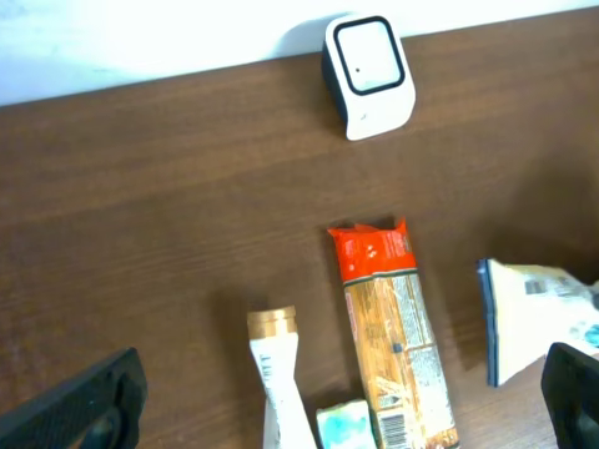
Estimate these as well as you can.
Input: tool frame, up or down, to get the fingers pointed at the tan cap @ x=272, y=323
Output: down
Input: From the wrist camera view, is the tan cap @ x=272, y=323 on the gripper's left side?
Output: yes
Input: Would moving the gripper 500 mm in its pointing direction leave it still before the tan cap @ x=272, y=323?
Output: no
